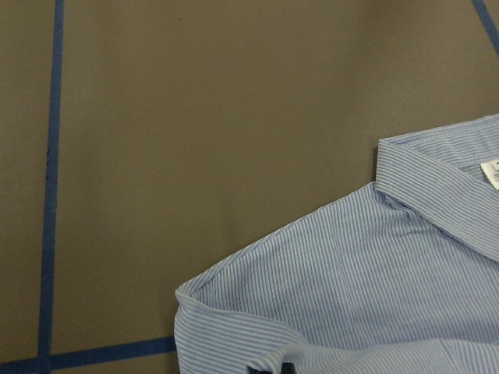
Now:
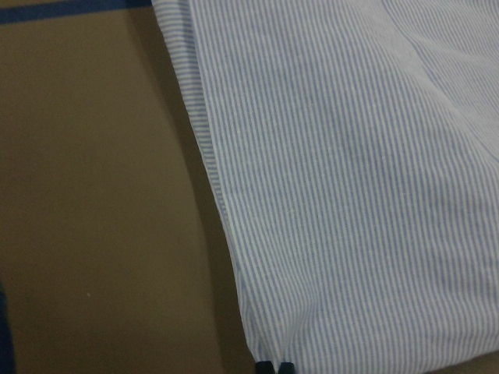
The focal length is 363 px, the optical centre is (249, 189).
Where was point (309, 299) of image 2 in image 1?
out of view
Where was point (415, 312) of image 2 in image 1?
out of view
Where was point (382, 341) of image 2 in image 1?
out of view
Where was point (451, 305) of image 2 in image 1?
out of view
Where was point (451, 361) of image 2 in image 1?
out of view
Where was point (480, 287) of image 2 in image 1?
out of view
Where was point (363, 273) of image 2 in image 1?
out of view
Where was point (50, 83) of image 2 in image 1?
out of view
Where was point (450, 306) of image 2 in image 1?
out of view
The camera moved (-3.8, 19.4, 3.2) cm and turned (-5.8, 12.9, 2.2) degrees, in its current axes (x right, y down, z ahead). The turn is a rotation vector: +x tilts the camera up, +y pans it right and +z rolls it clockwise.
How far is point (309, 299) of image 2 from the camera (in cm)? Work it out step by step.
Same point in image 1: out of view, so can't triangulate
Estimated depth: about 17.3 cm
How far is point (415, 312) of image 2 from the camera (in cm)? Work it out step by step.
Same point in image 1: out of view, so can't triangulate
Estimated depth: about 17.7 cm
